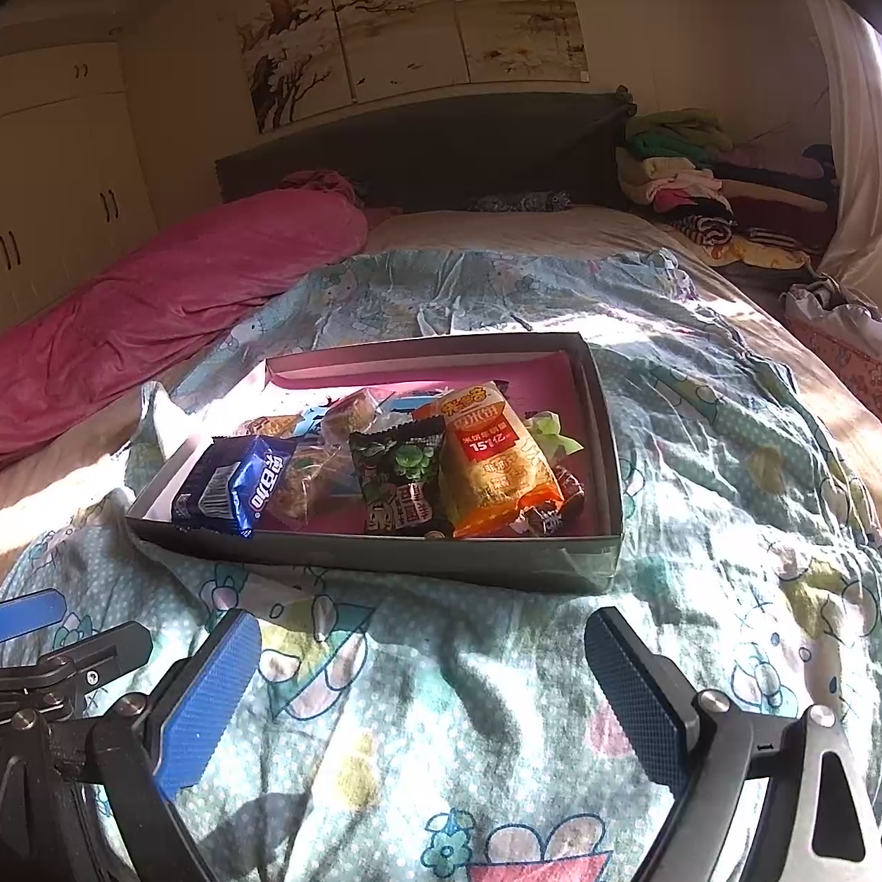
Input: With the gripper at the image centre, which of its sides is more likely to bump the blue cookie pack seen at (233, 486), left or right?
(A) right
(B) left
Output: (B)
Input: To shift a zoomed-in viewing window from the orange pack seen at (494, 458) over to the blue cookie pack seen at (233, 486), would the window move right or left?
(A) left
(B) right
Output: (A)
